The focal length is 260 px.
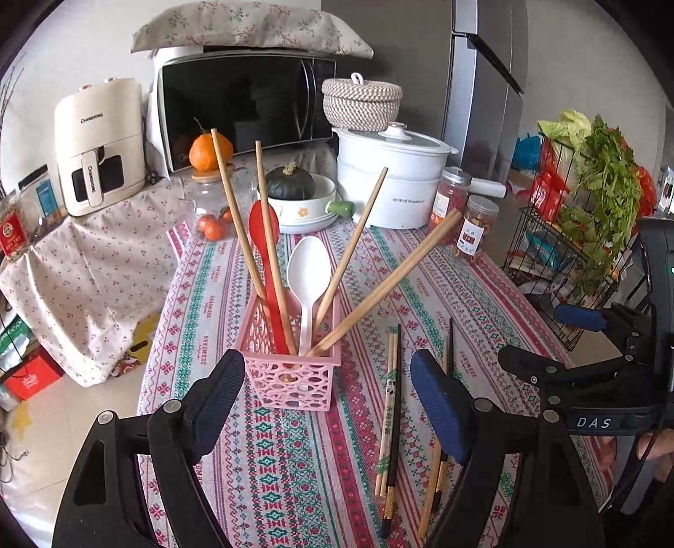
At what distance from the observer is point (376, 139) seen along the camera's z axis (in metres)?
0.394

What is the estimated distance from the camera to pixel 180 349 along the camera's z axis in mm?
279

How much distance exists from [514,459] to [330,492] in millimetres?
198

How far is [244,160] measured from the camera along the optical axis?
580 millimetres

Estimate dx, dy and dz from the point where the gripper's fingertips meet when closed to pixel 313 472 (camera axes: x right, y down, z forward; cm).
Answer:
(-1.5, 13.5, 5.9)

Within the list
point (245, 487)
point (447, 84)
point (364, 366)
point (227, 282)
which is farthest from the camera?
point (447, 84)

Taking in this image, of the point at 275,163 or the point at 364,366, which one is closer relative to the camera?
the point at 364,366

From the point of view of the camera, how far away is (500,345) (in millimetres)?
302

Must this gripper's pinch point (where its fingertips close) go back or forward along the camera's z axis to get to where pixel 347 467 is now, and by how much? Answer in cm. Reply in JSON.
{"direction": "forward", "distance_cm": 6.3}

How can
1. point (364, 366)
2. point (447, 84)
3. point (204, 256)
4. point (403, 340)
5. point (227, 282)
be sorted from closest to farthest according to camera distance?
point (364, 366) → point (403, 340) → point (227, 282) → point (204, 256) → point (447, 84)

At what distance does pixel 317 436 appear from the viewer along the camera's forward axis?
21.8 centimetres

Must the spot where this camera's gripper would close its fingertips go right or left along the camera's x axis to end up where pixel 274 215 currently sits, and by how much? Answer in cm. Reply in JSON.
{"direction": "left", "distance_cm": 4.8}

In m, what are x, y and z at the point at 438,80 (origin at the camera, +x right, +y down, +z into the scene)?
(0.308, -0.579, 0.513)

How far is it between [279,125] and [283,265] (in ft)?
1.334

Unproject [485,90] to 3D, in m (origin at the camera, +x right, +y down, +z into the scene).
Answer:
(0.472, -0.586, 0.507)

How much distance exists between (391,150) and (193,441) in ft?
1.493

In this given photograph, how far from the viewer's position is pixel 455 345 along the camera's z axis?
1.005 ft

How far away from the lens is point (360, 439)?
216 mm

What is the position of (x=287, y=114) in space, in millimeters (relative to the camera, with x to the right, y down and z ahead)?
(-107, -439, 555)

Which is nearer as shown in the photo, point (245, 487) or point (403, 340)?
point (245, 487)

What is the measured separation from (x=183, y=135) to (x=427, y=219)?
0.547m

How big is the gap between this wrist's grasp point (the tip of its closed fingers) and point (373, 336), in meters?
0.198

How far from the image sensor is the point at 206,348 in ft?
0.934

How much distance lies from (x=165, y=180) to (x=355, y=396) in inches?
23.85

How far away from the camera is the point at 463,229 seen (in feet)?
1.376

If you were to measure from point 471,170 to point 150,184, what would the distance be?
940 millimetres
